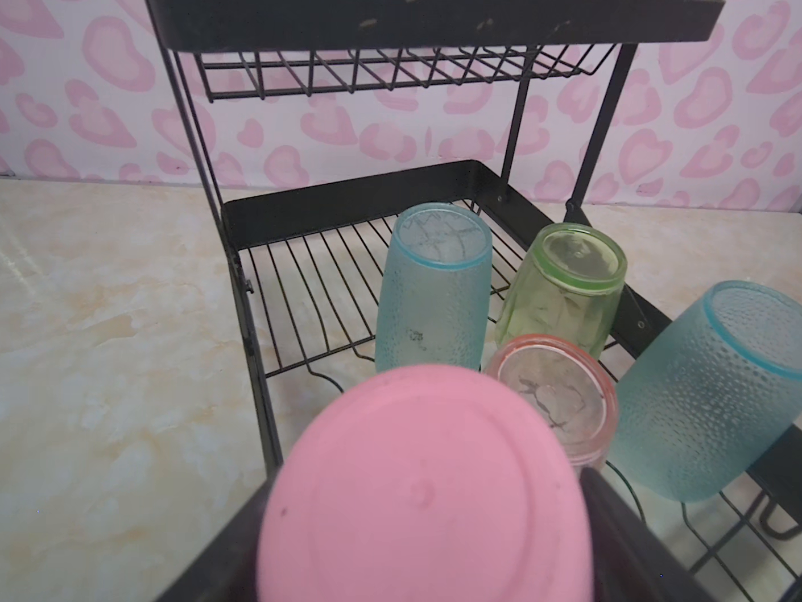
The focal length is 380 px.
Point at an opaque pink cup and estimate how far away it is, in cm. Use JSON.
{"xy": [425, 512], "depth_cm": 6.6}
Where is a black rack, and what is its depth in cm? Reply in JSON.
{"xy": [330, 12], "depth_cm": 11.6}
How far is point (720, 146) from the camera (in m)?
0.539
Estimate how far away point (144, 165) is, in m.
0.504
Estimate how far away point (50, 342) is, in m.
0.306
